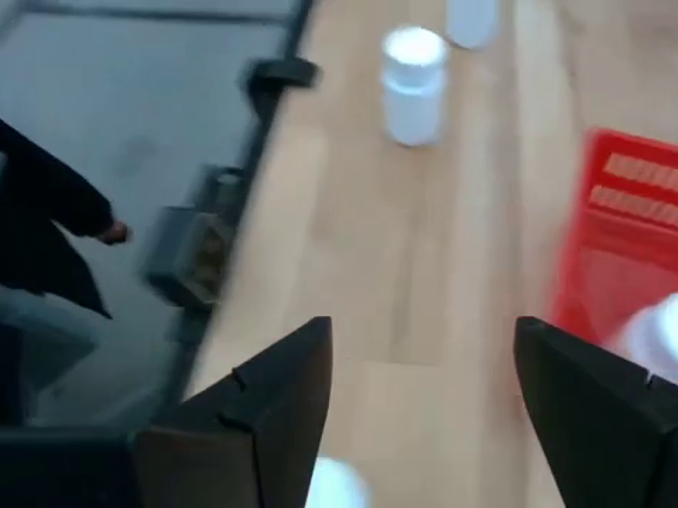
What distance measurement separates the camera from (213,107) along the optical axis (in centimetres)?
157.7

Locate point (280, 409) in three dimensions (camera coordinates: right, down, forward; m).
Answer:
(-0.009, 0.023, 0.068)

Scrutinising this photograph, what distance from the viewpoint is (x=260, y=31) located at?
5.792 ft

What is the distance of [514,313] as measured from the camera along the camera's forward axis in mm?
260

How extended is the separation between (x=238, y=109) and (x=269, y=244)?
4.498ft

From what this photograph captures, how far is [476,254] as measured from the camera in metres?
0.283

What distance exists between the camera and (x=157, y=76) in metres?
1.703

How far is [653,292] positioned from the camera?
253 mm

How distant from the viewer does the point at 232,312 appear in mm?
285

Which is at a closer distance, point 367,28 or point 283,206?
point 283,206

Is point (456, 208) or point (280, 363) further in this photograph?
point (456, 208)

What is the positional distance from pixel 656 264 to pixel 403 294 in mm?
156

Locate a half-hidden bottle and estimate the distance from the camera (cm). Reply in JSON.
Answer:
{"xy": [334, 484], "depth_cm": 22.8}

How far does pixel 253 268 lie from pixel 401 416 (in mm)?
131

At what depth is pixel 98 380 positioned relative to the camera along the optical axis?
43.14 inches

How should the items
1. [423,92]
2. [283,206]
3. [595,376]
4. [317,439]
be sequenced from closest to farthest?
[595,376] < [317,439] < [423,92] < [283,206]

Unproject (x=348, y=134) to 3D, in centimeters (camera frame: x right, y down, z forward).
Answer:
(0.8, -9.0, 34.6)

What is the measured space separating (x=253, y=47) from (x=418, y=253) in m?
1.670
